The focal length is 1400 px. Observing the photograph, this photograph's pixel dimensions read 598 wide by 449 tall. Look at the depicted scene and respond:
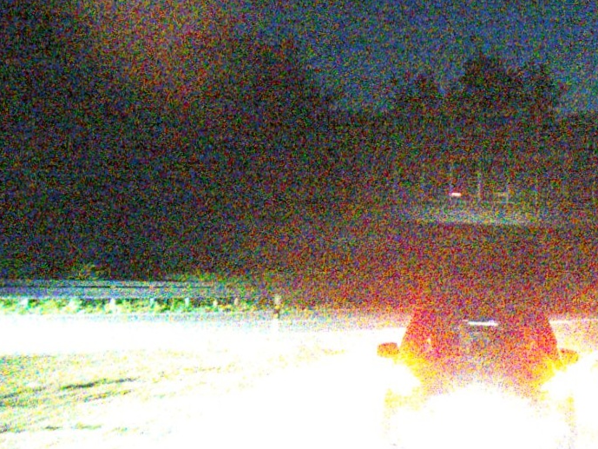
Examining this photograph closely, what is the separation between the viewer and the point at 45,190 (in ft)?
208

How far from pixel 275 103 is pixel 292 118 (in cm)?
186

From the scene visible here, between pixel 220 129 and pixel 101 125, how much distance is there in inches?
319

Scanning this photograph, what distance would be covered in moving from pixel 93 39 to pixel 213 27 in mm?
12196

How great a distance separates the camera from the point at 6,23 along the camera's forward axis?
6704cm

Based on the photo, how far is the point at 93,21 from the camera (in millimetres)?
73603

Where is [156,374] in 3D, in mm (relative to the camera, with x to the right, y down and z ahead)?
(-2181, 2222, 21899)

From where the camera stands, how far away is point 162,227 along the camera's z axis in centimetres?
8080

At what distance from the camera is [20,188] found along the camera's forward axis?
62313mm

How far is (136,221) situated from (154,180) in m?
3.67

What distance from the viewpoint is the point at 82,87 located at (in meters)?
71.8

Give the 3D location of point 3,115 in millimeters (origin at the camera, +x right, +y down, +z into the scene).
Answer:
(-13536, -4722, 66979)

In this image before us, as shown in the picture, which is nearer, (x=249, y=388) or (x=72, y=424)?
(x=72, y=424)

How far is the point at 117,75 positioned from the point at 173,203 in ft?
22.8

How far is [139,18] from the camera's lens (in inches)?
2874

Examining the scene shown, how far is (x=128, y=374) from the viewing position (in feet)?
73.3

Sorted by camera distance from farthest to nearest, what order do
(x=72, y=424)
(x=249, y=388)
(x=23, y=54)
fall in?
(x=23, y=54), (x=249, y=388), (x=72, y=424)

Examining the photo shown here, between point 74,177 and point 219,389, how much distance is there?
170 ft

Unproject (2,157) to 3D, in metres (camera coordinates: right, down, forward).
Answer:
(-12.50, -2.63, 61.46)

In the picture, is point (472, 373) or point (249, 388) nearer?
point (472, 373)

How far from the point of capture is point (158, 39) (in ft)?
240

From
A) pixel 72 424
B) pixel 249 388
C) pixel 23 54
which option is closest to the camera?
pixel 72 424
